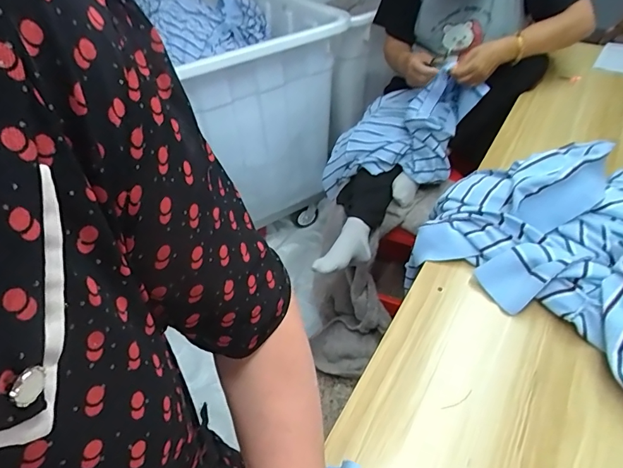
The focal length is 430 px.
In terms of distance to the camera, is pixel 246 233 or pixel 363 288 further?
pixel 363 288

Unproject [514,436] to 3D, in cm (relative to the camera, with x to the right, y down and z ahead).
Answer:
(23.2, 23.1, 49.6)

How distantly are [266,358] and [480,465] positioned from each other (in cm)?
34.2

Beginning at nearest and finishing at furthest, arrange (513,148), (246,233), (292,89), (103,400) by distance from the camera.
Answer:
(103,400)
(246,233)
(513,148)
(292,89)

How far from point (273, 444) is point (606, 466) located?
15.78 inches

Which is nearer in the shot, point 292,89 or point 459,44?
point 459,44

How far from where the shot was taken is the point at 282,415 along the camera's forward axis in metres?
0.280

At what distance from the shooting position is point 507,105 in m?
1.066

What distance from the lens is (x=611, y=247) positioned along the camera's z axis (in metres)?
0.601

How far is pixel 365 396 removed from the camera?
20.99 inches

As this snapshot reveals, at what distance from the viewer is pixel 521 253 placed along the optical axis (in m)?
0.618

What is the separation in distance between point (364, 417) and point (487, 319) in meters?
0.229

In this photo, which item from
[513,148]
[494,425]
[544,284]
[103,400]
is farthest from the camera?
[513,148]

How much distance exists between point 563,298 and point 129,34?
0.594 m

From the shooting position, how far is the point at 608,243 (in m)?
0.604

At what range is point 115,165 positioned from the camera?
174 millimetres

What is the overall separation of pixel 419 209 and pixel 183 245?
1.028m

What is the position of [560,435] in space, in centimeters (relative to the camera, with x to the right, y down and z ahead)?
(28.0, 22.7, 48.9)

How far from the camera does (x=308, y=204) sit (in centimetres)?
175.1

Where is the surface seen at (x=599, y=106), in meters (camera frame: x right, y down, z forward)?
(0.621, -0.274, 0.934)

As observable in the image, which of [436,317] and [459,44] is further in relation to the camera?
[459,44]

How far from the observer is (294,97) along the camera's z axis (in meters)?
1.335

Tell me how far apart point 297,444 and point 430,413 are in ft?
0.960
